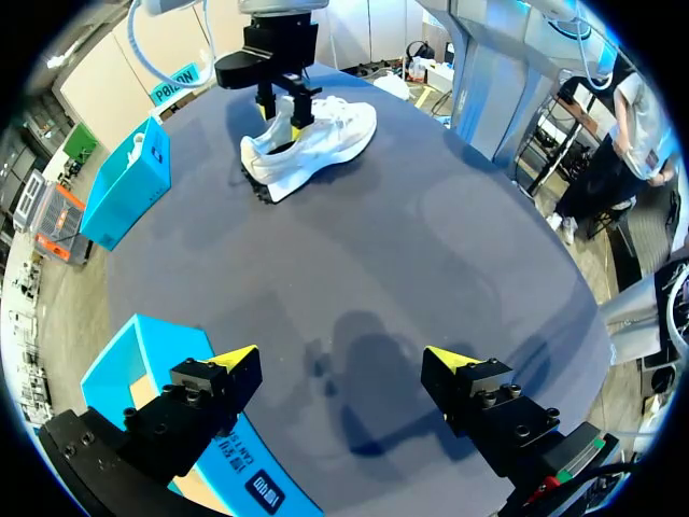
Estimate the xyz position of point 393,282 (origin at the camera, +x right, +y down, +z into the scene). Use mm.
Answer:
(71, 27, 312)

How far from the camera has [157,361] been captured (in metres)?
0.176

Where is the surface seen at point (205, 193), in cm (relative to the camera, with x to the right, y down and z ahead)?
(-30.3, -15.5, 41.9)

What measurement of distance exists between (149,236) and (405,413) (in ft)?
2.078

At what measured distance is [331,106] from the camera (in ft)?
1.086

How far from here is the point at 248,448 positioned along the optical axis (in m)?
0.207

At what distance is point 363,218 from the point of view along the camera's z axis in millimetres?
353

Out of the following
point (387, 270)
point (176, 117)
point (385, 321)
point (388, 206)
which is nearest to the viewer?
point (385, 321)

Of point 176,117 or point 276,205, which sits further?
point 176,117

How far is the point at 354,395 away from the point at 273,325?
0.487 feet

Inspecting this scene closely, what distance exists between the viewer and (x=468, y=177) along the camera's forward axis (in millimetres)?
366

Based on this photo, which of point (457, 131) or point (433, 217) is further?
point (457, 131)

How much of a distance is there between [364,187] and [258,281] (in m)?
0.232

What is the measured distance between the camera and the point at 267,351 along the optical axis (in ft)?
0.963

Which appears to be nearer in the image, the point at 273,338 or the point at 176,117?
the point at 273,338

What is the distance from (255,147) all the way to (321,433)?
0.421m

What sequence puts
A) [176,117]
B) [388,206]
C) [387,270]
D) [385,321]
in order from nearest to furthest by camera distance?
[385,321] < [387,270] < [388,206] < [176,117]

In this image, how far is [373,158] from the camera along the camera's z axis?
1.308ft

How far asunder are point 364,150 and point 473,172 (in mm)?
222

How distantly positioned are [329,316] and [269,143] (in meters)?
0.307

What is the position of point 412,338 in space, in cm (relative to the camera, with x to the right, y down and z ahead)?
(9.4, 10.0, 28.2)

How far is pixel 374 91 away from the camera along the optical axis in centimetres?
50.3

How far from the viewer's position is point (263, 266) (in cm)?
34.1
